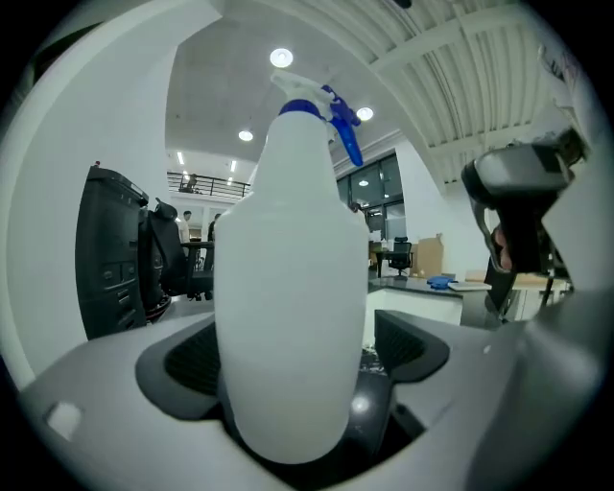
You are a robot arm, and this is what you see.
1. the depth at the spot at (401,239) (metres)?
3.34 meters
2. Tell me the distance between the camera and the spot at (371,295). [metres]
0.45 meters
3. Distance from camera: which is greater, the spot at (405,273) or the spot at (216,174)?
the spot at (216,174)
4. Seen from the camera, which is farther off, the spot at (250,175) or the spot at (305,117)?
the spot at (250,175)
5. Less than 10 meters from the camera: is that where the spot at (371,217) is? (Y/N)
Y
